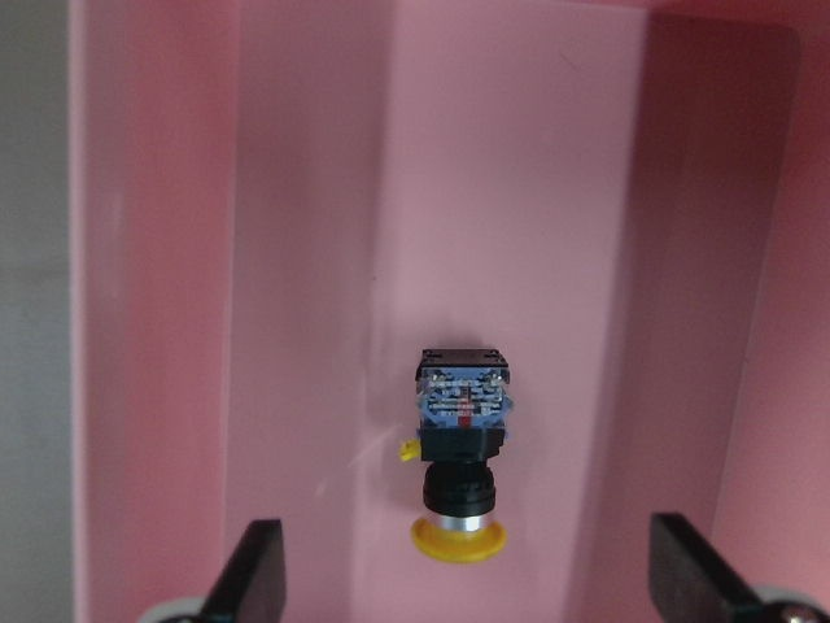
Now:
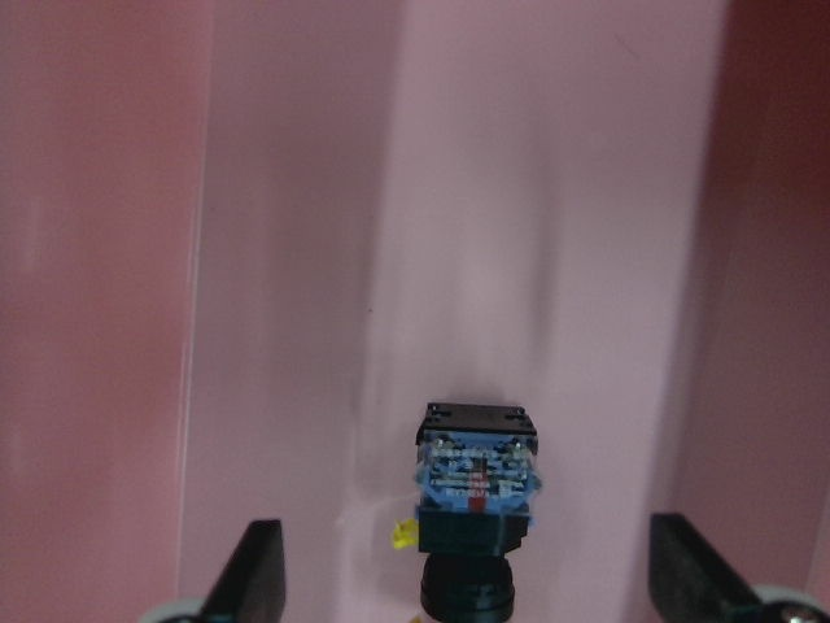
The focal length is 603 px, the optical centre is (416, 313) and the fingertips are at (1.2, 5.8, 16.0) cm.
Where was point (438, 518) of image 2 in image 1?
[435, 434]
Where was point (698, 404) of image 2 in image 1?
[636, 341]
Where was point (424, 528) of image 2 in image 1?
[425, 443]
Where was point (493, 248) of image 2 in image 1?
[471, 225]
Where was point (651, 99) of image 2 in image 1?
[589, 103]
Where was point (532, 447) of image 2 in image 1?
[505, 376]
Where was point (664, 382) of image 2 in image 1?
[608, 325]
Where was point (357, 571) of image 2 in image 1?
[370, 488]
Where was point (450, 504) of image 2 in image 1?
[444, 423]
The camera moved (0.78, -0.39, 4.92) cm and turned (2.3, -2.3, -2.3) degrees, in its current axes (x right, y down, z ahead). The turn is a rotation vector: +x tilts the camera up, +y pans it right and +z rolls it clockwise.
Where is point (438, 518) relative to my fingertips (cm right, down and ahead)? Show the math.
Same point in image 1: (435, 434)
Lens distortion: small
With the camera's turn undone = (435, 434) rotated by (-2.3, 2.3, 2.3) degrees = (454, 461)
Parallax in y = 461 − 518 = -57 px
Pixels from centre = 461 − 313 = 148 px
Depth = (focal length × move down − pixels from centre × move ahead) ÷ parallax = (603 × (-0.39) − 148 × 4.92) ÷ (-57) = (-235.17 − 728.16) ÷ (-57) = -963.33 ÷ (-57) = 16.9 cm
Right of the camera = (x − centre x) × depth ÷ focal length = (438 − 416) × 16.9 ÷ 603 = 0.6 cm
Down from the camera = (y − centre y) × depth ÷ focal length = (518 − 313) × 16.9 ÷ 603 = 5.7 cm
From the fingertips = (right, down, depth) − fingertips = (0.6, 5.7, 16.9) − (1.2, 5.8, 16.0) = (-0.6, -0.1, 0.9) cm
Would closing now pinch that exact spot? maybe
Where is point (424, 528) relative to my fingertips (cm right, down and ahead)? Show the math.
Same point in image 1: (425, 443)
Lens distortion: small
With the camera's turn undone = (425, 443) rotated by (-2.3, 2.3, 2.3) degrees = (444, 469)
Parallax in y = 469 − 528 = -59 px
Pixels from centre = 469 − 313 = 156 px
Depth = (focal length × move down − pixels from centre × move ahead) ÷ parallax = (603 × (-0.39) − 156 × 4.92) ÷ (-59) = (-235.17 − 767.52) ÷ (-59) = -1002.69 ÷ (-59) = 17.0 cm
Right of the camera = (x − centre x) × depth ÷ focal length = (424 − 416) × 17.0 ÷ 603 = 0.2 cm
Down from the camera = (y − centre y) × depth ÷ focal length = (528 − 313) × 17.0 ÷ 603 = 6.1 cm
From the fingertips = (right, down, depth) − fingertips = (0.2, 6.1, 17.0) − (1.2, 5.8, 16.0) = (-1.0, 0.3, 1.0) cm
Would closing now pinch that exact spot? maybe
